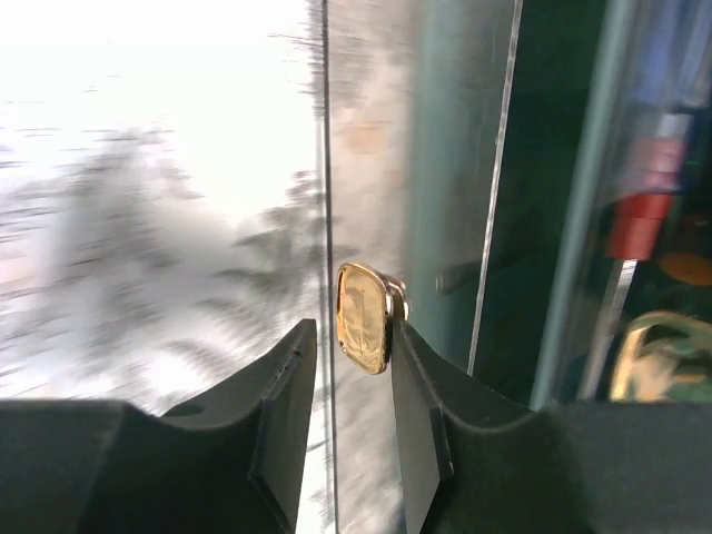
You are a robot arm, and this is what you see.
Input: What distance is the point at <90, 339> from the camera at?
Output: Around 0.135 m.
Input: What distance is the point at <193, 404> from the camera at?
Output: Around 0.076 m.
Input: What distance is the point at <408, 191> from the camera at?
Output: Around 0.210 m.
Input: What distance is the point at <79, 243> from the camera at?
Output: Around 0.124 m.
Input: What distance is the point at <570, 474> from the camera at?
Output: Around 0.031 m.
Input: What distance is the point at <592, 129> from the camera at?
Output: Around 0.138 m.
